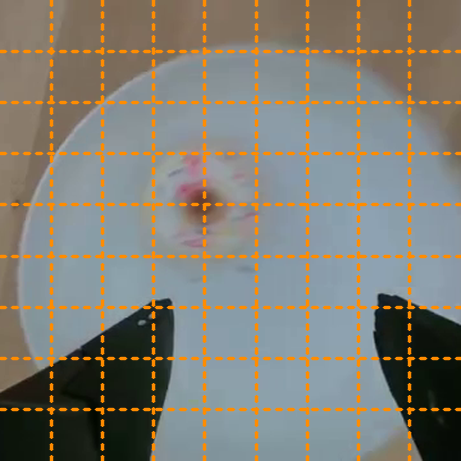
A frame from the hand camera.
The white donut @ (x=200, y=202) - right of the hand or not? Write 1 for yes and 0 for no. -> 0
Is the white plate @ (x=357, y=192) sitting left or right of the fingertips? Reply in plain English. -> Measured against the claw, the white plate @ (x=357, y=192) lies right.
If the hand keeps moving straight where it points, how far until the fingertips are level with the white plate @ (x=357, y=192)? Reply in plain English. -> Along where the gripper points, the separation between its tips and the white plate @ (x=357, y=192) is 3.6 inches.
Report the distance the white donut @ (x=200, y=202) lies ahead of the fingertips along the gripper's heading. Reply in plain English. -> The white donut @ (x=200, y=202) lies ahead of the gripper tips, along the gripper axis, by 3.2 inches.
